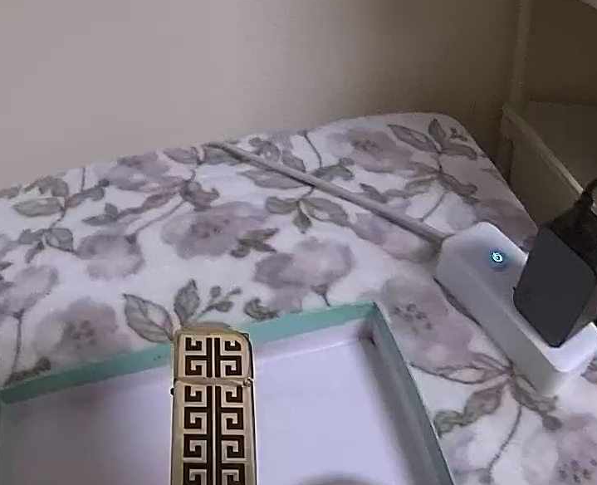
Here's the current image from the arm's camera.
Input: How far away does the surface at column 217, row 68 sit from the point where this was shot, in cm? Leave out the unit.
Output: 45.3
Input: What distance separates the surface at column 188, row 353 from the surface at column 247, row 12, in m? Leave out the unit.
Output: 0.386
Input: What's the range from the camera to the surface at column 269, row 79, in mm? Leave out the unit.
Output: 471
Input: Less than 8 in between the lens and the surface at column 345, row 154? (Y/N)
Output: N
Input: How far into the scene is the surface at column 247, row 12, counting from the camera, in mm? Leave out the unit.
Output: 428
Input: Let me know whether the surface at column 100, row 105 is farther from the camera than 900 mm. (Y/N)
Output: N
